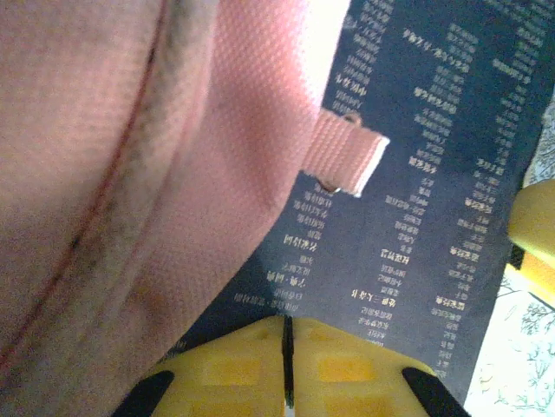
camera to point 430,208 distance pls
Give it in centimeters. The camera is 10.7 centimeters from point 430,208.
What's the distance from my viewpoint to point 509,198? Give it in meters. The camera is 0.120 meters from point 509,198.
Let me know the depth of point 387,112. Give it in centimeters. Point 387,112 sits about 10.0 centimeters away.
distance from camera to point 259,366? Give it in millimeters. Depth: 68 millimeters.
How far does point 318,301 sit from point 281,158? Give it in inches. Roughly 1.7 inches in a straight line.
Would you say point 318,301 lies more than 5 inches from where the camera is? no
